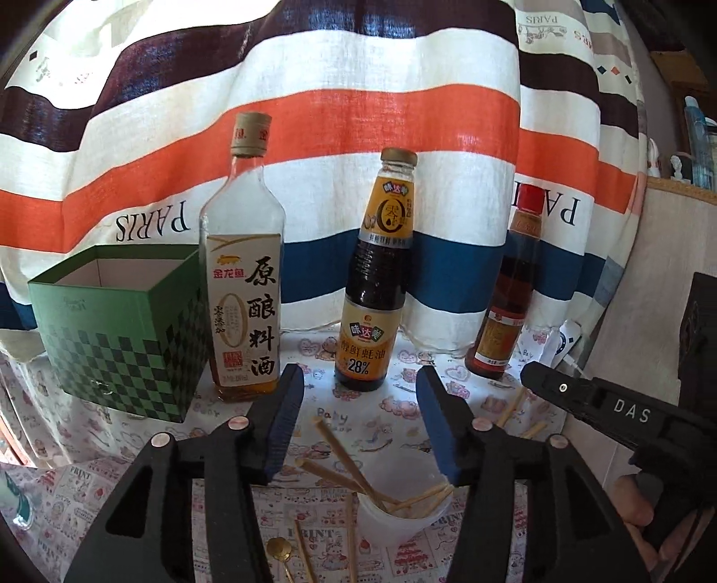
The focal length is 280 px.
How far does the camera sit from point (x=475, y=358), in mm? 342
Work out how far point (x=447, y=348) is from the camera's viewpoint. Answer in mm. 259
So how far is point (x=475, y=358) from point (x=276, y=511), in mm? 327
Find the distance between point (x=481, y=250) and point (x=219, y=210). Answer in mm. 217
